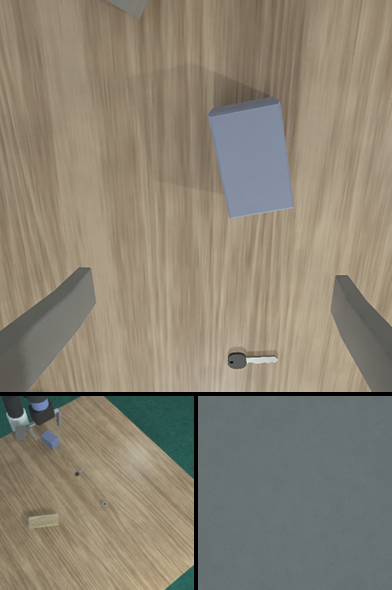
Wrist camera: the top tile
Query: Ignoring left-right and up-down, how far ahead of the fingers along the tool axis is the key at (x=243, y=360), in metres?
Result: 0.121
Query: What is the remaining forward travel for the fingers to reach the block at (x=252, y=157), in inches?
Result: 3.0
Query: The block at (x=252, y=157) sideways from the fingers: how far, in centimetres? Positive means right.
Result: +1.9
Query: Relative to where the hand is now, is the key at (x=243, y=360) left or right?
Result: right
